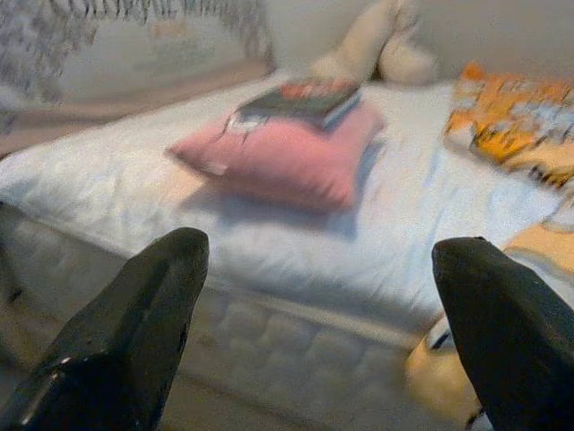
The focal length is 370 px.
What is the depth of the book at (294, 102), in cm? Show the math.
True size ~ 16.6 cm
Opposite edges: (251, 100), (355, 105)
Size in pixels = sqrt((355 - 251)**2 + (105 - 100)**2) = 104 px
Depth = focal length * true size / size in pixels = 370 * 16.6 / 104 = 59.1 cm
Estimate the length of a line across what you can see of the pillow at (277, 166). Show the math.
True size ~ 12.0 cm
Opposite edges: (273, 117), (281, 202)
Size in pixels = sqrt((281 - 273)**2 + (202 - 117)**2) = 85 px
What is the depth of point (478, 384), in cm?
8.1
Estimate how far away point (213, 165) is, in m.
0.498
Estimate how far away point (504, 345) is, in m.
0.071
